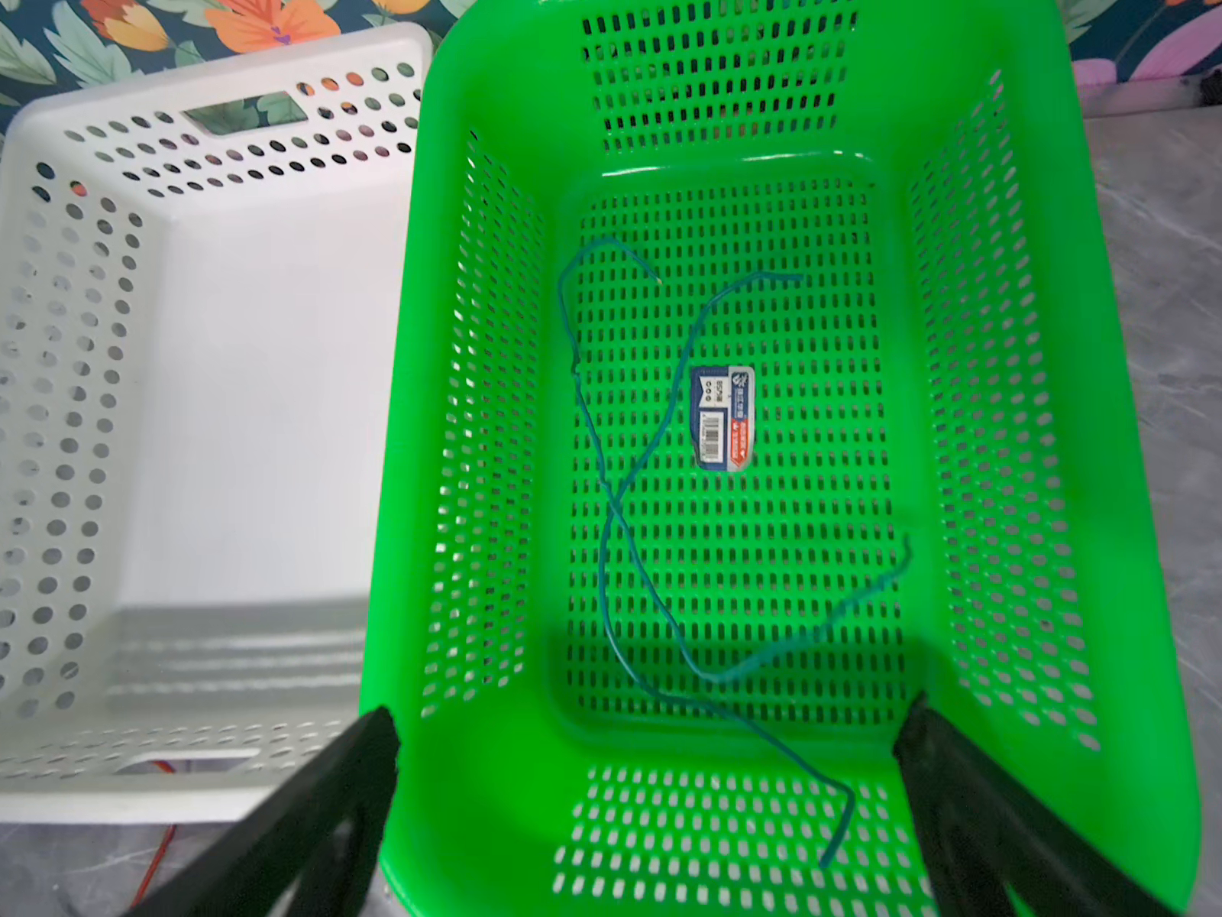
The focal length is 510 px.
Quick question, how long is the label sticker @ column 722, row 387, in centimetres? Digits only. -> 5.4
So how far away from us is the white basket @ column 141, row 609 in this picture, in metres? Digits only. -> 0.312
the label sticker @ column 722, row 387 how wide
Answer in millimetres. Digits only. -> 34
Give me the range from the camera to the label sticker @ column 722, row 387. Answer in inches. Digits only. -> 11.2
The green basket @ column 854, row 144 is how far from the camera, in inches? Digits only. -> 11.2
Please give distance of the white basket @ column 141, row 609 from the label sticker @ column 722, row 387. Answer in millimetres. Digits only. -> 372
